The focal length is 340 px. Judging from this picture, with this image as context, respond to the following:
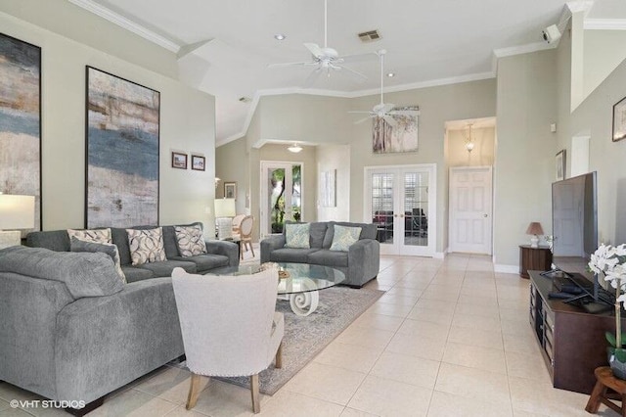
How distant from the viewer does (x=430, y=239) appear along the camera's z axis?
25.4 feet

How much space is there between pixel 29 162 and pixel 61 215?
0.66 m

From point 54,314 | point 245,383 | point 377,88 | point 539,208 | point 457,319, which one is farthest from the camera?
point 377,88

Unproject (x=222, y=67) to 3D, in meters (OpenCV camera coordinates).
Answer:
(-1.69, -2.64, 6.43)

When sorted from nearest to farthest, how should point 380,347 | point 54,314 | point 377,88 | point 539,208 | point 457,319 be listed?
point 54,314 → point 380,347 → point 457,319 → point 539,208 → point 377,88

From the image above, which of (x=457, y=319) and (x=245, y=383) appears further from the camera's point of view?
(x=457, y=319)

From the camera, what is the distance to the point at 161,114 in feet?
17.0

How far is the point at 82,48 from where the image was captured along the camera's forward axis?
4121 mm

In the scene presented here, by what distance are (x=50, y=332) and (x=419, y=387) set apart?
90.2 inches

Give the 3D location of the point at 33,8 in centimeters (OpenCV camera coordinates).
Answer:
(-319, -228, 393)

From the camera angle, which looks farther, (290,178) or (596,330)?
(290,178)

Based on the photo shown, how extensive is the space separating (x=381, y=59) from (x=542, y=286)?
178 inches

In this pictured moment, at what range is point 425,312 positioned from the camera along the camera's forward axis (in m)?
3.88

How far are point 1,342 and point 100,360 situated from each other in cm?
75

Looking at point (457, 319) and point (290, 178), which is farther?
point (290, 178)

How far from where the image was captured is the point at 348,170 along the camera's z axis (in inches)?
344

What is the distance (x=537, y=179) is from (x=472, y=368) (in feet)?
14.8

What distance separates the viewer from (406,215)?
26.4ft

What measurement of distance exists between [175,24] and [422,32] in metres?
3.72

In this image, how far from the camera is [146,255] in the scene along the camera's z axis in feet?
13.6

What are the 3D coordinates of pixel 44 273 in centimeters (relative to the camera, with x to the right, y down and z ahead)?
(-160, 39, 204)

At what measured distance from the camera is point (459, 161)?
8.60 m

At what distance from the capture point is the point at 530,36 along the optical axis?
5.45 m
